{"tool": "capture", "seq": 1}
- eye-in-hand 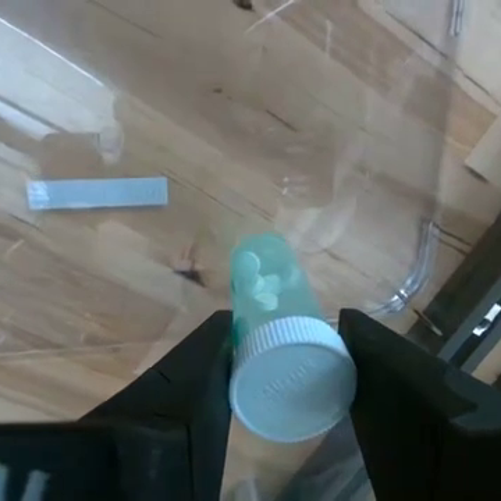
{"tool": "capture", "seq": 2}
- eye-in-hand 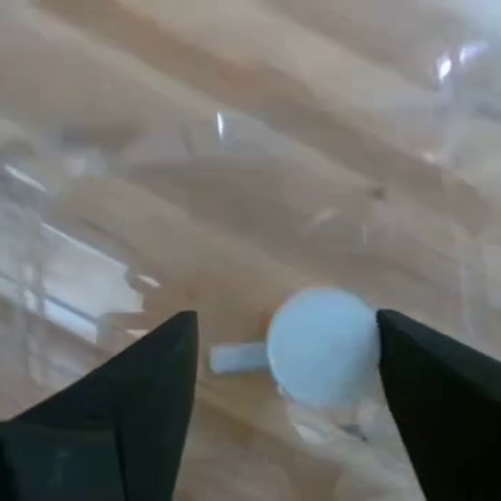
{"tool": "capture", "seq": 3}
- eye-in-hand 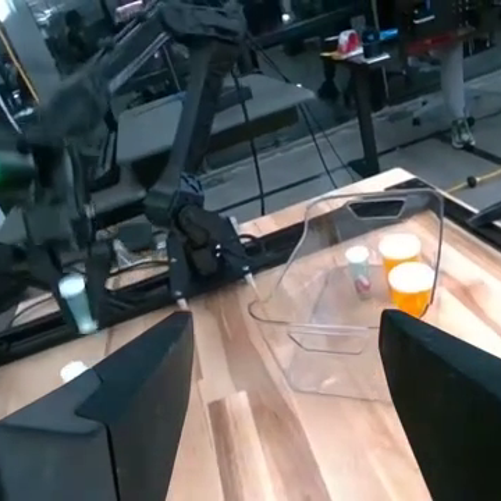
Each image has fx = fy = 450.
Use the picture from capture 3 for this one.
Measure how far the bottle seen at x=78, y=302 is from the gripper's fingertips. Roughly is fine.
~419 millimetres

